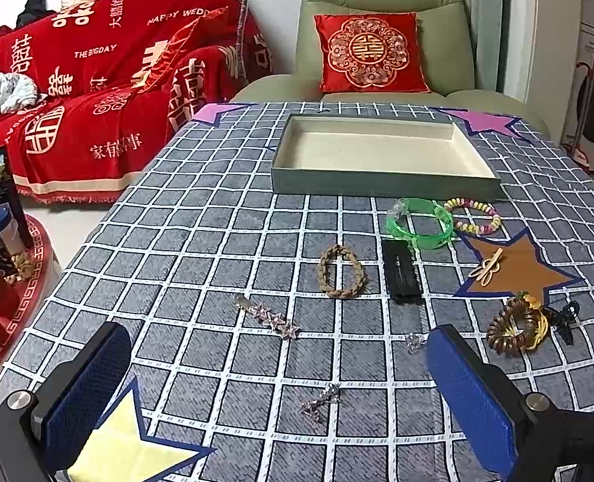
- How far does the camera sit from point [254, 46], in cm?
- 158.0 centimetres.
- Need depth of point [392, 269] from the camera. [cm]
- 32.1 centimetres.
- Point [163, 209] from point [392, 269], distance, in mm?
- 281 millimetres.
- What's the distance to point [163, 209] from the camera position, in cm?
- 41.7 centimetres.
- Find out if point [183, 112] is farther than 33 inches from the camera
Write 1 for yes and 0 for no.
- 1
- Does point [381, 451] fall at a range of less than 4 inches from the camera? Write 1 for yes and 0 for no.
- 0
